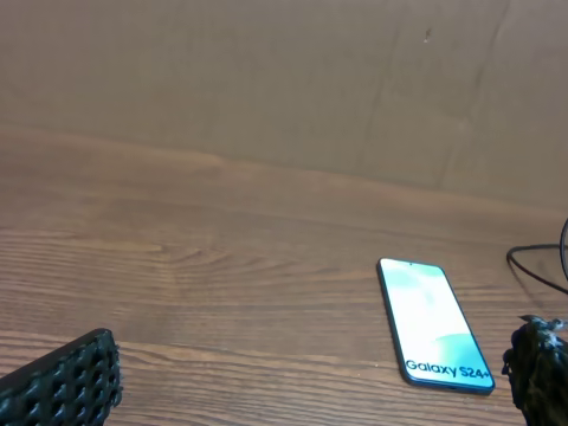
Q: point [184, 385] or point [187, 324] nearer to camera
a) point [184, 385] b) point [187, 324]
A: a) point [184, 385]
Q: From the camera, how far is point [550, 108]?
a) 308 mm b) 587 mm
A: b) 587 mm
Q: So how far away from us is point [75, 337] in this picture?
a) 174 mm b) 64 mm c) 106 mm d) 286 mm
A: d) 286 mm
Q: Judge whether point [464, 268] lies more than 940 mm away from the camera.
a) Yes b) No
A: b) No
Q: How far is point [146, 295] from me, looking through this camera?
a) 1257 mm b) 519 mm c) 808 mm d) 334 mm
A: d) 334 mm
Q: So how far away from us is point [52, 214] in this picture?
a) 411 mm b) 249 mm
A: a) 411 mm
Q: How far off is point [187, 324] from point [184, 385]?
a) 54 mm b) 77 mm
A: a) 54 mm
